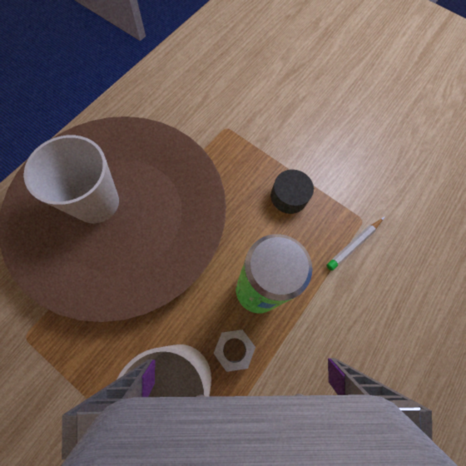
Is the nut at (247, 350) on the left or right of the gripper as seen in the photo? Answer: right
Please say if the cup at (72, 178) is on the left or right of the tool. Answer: left
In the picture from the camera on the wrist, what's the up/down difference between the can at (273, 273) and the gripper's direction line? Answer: up: 4.5cm
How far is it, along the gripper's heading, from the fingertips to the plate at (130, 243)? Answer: about 20.5cm
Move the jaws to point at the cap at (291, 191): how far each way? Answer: right: 7.2cm / up: 13.0cm
